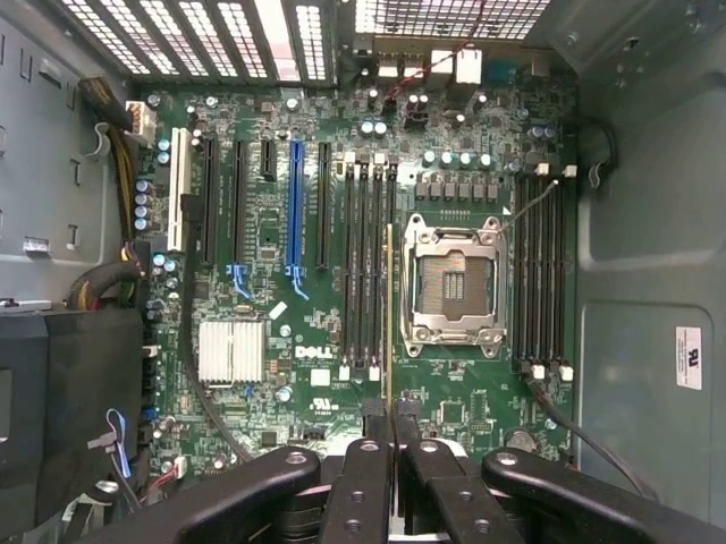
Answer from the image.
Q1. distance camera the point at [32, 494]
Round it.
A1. Around 20 centimeters.

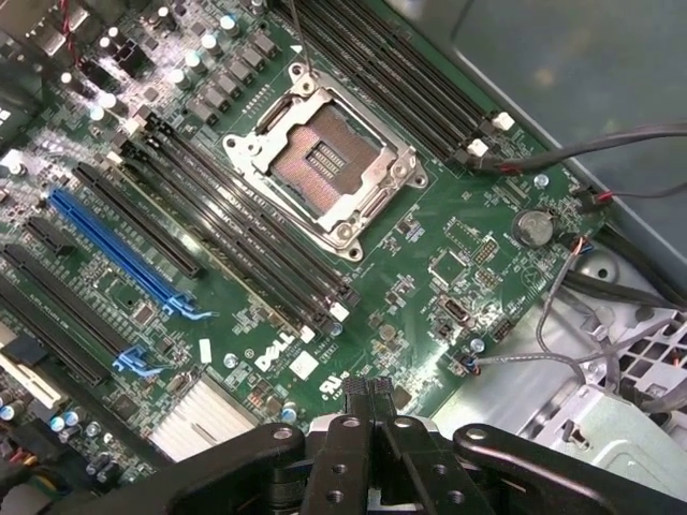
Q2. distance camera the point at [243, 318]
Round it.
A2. Around 24 centimeters.

